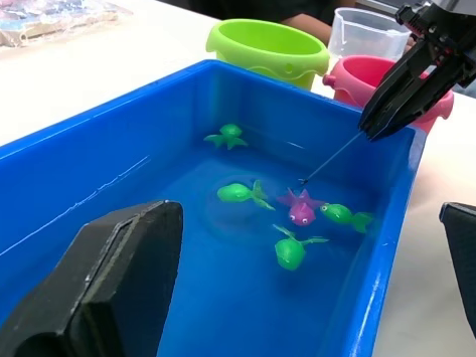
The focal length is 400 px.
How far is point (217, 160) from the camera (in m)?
0.339
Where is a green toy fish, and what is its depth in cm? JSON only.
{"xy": [229, 132], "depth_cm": 34.9}
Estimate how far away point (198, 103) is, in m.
0.327
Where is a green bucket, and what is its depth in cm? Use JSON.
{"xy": [297, 61], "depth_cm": 33.9}
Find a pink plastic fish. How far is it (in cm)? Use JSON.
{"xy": [302, 205], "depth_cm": 29.7}
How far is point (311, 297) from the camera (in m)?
0.237
